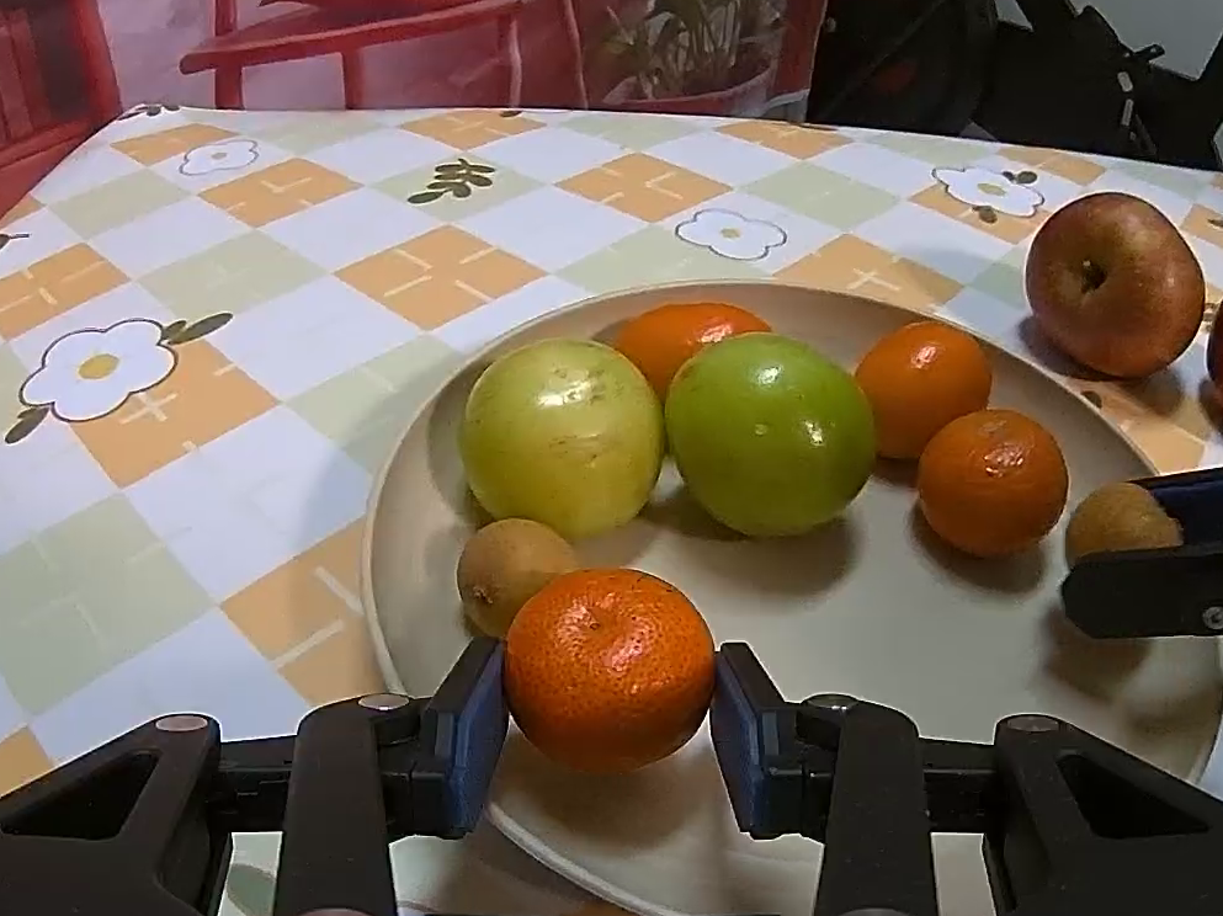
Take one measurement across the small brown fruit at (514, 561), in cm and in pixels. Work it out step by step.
Real size ~ 2.4 cm
Endpoints: (462, 609), (551, 529)
Size in the image = sqrt((551 - 462)**2 + (609 - 529)**2) = 120 px
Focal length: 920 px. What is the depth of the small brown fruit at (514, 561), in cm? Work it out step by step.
Depth = focal length * real size / size in the image = 920 * 2.4 / 120 = 18.4 cm
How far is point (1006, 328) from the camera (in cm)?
30.9
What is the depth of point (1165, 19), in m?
1.164
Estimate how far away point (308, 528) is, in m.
0.222
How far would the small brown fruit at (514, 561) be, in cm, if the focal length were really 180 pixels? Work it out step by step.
Depth = focal length * real size / size in the image = 180 * 2.4 / 120 = 3.6 cm
